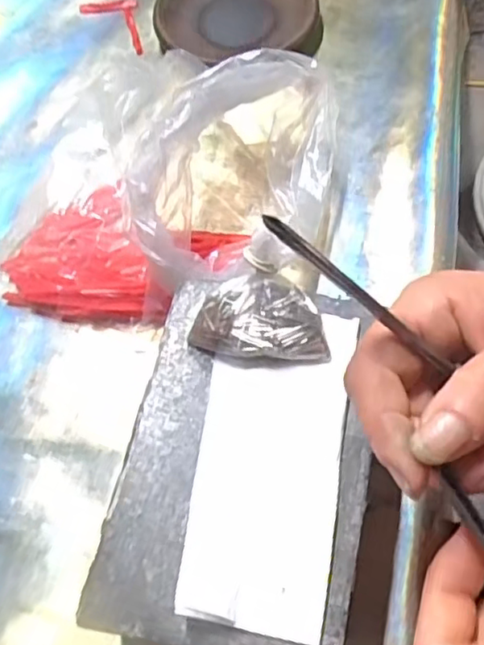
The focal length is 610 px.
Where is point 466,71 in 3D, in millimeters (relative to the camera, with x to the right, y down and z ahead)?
(434, -485, 1181)

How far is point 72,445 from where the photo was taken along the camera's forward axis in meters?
0.32

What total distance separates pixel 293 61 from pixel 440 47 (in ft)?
0.43

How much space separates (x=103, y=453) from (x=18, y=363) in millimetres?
73

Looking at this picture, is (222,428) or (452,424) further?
(222,428)

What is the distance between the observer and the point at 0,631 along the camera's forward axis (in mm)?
275

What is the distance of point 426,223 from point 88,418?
0.22 m

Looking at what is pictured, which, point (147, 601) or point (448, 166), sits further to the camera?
point (448, 166)

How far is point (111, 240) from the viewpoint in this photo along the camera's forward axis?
0.33m

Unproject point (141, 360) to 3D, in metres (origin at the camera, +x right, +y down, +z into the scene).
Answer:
(-0.055, 0.021, 0.335)

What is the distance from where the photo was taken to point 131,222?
30.5 centimetres

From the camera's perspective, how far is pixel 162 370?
266 mm

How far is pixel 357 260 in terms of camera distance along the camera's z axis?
0.36m

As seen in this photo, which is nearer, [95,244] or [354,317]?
[354,317]

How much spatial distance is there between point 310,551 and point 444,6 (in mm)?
401

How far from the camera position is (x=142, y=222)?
30.5cm

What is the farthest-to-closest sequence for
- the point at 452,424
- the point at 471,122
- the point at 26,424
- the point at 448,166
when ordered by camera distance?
1. the point at 471,122
2. the point at 448,166
3. the point at 26,424
4. the point at 452,424

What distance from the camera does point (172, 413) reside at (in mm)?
256

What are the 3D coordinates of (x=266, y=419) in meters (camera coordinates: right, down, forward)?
(0.010, 0.040, 0.249)

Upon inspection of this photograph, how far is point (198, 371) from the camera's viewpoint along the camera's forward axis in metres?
0.26

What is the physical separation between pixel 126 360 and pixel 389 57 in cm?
27.0

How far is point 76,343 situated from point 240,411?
0.427ft

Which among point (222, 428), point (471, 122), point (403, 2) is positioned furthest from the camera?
point (471, 122)
